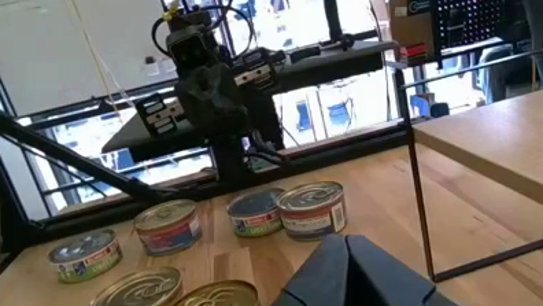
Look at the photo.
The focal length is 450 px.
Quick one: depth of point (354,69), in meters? 1.177 m
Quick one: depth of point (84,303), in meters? 0.517 m
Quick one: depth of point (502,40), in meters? 2.462 m
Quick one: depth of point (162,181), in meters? 0.820 m
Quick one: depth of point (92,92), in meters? 2.553 m
